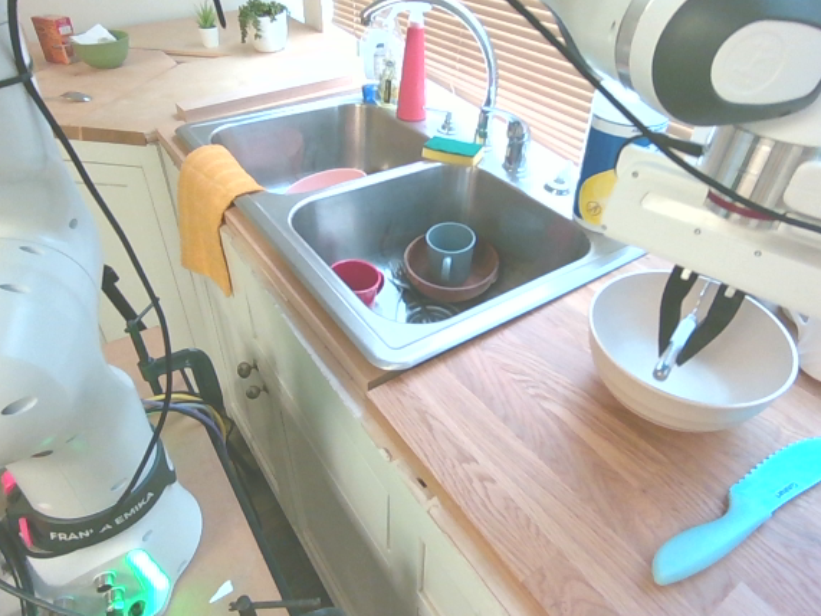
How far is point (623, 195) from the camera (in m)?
0.469
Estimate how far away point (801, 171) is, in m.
0.366
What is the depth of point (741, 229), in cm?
42.4
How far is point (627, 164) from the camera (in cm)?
47.1
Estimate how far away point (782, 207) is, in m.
0.381
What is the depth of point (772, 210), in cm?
39.7
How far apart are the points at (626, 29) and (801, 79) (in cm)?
10.1
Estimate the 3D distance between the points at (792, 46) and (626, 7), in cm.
9.6
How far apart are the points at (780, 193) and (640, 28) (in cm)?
15.1
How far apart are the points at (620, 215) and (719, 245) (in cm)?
7.8
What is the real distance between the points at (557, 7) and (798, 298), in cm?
27.8
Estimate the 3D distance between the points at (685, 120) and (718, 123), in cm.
1.9
